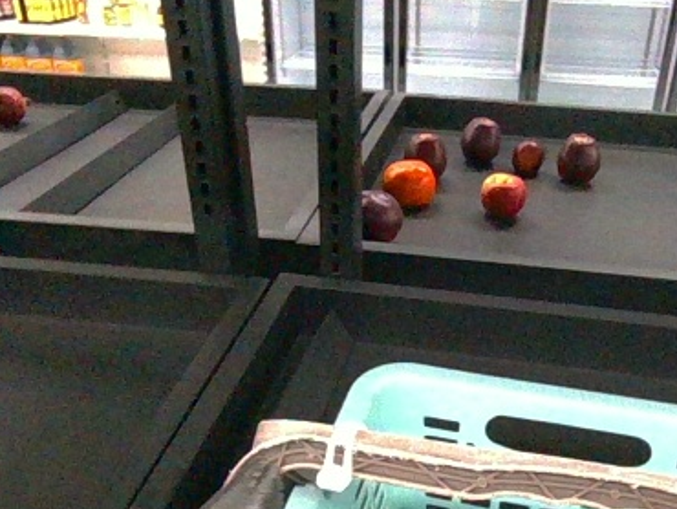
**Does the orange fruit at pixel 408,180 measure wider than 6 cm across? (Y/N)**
Y

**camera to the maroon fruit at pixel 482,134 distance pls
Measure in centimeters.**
140.7

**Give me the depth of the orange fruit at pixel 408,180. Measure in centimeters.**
118.3

